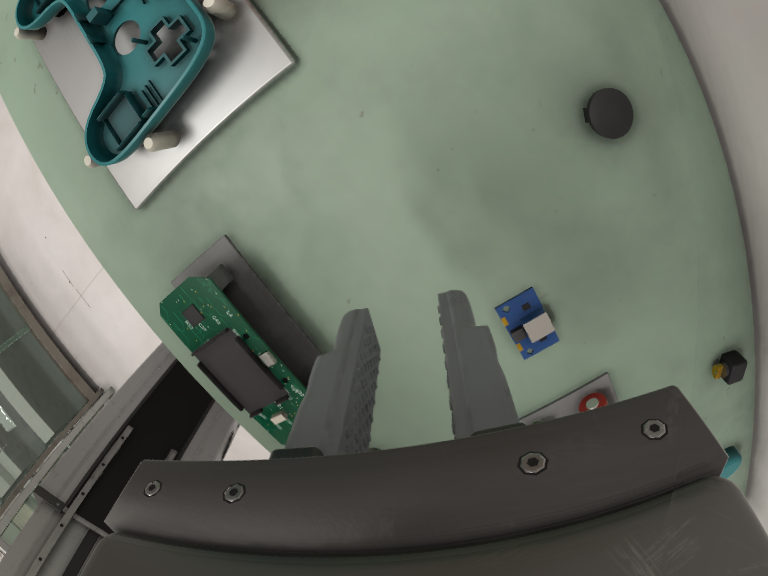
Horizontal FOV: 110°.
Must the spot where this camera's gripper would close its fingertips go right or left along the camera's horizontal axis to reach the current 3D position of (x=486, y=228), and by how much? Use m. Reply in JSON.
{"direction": "right", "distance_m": 0.047}

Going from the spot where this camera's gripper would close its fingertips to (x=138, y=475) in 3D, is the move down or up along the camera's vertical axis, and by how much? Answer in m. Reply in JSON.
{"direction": "down", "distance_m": 0.027}

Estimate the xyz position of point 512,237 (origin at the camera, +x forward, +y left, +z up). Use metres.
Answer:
(0.212, -0.071, 0.028)

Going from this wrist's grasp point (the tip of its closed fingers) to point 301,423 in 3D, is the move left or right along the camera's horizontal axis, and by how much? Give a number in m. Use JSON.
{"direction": "left", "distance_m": 0.030}

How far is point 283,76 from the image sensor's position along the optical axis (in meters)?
0.184

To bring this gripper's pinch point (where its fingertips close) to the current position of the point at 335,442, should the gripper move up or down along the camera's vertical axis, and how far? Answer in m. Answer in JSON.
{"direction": "down", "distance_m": 0.022}

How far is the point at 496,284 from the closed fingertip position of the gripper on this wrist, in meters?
0.092

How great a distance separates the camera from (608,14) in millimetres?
155

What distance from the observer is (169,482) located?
0.214ft

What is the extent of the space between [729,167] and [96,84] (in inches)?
16.02

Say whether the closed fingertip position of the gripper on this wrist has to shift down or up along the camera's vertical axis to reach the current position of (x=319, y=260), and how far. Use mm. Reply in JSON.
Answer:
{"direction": "up", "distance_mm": 29}

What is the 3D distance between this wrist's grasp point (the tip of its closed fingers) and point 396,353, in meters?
0.099

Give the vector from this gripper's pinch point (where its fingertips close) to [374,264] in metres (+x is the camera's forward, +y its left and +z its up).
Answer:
(0.072, 0.015, 0.026)

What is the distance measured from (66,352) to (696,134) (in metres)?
2.085

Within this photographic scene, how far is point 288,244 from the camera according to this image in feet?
0.728

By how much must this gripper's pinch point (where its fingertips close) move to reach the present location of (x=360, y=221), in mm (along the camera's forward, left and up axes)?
(62, 22, 49)

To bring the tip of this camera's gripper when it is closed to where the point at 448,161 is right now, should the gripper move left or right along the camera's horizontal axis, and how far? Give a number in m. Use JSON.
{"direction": "right", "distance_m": 0.024}

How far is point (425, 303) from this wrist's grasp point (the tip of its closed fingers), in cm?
8.1

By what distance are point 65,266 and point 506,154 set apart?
1.672 m

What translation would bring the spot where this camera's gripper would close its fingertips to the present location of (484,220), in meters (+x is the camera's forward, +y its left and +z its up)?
(0.057, -0.045, 0.050)
